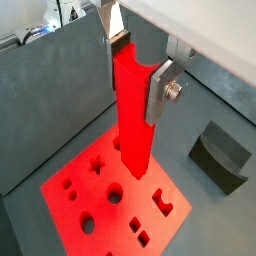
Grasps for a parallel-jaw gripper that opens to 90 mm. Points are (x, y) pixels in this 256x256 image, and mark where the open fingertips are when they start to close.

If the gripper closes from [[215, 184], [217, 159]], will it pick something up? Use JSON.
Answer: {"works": true}

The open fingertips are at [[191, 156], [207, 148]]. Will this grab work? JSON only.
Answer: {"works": true}

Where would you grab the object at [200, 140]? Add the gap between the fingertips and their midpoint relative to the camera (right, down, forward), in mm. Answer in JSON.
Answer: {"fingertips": [[228, 166], [231, 195]], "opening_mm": 54, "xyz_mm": [243, 89, 361]}

